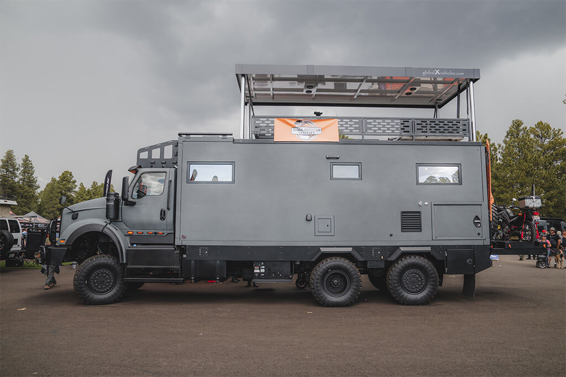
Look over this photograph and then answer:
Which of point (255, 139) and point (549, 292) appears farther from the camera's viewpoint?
point (549, 292)

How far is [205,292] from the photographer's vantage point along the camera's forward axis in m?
10.1

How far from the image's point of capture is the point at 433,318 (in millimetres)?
7176

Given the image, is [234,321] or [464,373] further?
[234,321]

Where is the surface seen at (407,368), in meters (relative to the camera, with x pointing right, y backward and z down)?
(1.62, -4.57, 2.35)

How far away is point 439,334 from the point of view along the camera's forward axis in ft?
20.1

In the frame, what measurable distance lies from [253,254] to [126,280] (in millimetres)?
3056

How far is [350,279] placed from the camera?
322 inches

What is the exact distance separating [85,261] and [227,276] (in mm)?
3325

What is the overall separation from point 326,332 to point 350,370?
1.72 metres

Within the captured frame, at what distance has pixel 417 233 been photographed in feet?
27.6

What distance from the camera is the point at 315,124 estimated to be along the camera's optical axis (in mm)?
8727

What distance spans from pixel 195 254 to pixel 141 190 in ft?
6.88

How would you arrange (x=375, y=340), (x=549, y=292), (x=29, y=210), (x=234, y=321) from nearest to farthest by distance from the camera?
(x=375, y=340) → (x=234, y=321) → (x=549, y=292) → (x=29, y=210)

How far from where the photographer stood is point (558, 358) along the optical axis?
5.02 m

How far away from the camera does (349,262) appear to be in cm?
818

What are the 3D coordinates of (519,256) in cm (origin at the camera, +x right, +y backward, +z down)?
(1591, -2366, 462)

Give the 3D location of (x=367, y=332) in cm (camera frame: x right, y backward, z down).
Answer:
(149, -620, 255)

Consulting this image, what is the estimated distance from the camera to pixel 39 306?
26.5 ft

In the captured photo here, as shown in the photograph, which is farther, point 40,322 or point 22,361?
point 40,322

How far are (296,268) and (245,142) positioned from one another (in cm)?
331

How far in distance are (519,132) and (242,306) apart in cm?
3385

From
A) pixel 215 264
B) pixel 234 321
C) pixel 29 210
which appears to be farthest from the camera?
pixel 29 210
